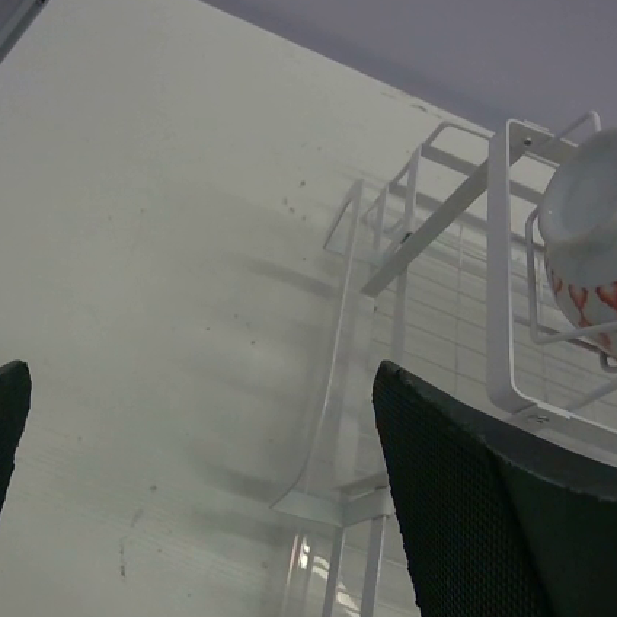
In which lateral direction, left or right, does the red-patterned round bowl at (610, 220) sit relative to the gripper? right
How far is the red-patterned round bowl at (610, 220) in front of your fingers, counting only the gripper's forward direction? approx. 0.077 m
